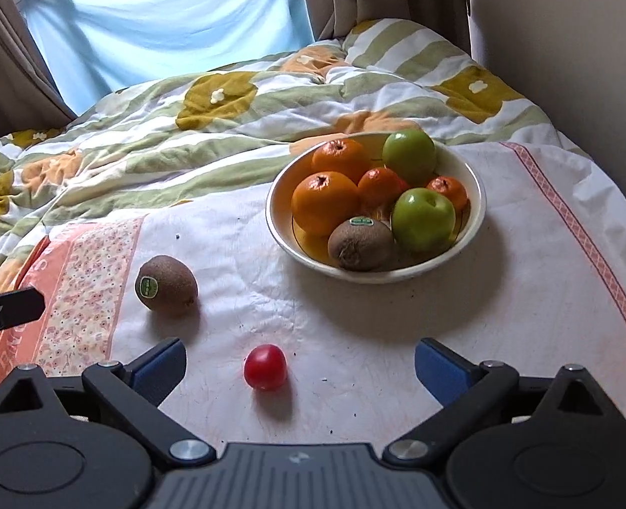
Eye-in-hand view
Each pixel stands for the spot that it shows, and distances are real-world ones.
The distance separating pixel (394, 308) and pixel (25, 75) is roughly 1.66m.
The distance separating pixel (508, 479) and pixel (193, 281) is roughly 0.30m.
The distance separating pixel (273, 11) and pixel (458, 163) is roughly 1.32m.
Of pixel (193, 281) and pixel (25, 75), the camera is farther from pixel (25, 75).
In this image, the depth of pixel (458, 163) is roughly 0.34m.
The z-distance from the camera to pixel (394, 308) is 0.29m.
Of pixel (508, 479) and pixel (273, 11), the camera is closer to pixel (508, 479).
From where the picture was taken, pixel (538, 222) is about 0.31m away.
